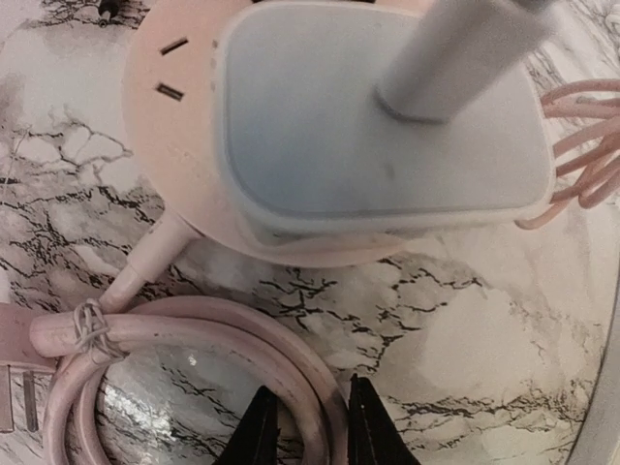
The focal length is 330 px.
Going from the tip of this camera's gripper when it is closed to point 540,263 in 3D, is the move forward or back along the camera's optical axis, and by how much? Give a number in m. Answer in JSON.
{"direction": "forward", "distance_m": 0.023}

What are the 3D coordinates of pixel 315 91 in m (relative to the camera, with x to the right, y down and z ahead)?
(0.003, -0.029, 0.066)

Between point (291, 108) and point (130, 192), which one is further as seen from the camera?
point (130, 192)

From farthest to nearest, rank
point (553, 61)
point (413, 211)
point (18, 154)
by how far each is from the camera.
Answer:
point (553, 61) > point (18, 154) > point (413, 211)

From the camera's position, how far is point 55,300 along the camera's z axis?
0.087m

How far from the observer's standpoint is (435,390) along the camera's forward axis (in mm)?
104

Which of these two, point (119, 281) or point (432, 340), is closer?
point (119, 281)

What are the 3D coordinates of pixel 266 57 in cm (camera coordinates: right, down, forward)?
(-0.8, -3.7, 6.6)

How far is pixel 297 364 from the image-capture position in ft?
0.310

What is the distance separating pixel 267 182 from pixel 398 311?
6.8cm

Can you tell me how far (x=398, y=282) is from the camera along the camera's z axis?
0.105 meters

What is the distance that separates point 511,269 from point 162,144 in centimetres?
12.7

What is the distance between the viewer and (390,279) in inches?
4.14

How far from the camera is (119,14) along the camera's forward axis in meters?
0.099

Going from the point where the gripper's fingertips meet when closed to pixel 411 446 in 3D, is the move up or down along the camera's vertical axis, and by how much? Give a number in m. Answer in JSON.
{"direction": "down", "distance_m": 0.027}

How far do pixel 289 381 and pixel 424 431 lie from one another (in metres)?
0.059

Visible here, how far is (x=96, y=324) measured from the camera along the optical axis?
8.1 cm

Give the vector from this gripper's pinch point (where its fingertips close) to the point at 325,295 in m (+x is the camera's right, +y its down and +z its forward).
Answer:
(0.006, -0.032, 0.008)

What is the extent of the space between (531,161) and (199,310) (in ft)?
0.321

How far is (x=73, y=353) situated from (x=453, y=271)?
12.8cm

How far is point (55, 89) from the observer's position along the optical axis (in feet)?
0.304

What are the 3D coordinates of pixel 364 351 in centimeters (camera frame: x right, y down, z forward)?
(2.0, 3.9, 10.2)

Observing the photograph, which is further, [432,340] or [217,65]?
[432,340]

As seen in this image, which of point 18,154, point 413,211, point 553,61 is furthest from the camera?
point 553,61

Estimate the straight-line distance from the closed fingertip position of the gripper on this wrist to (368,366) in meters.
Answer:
0.023

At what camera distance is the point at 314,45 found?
0.067 m

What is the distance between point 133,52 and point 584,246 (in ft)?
0.640
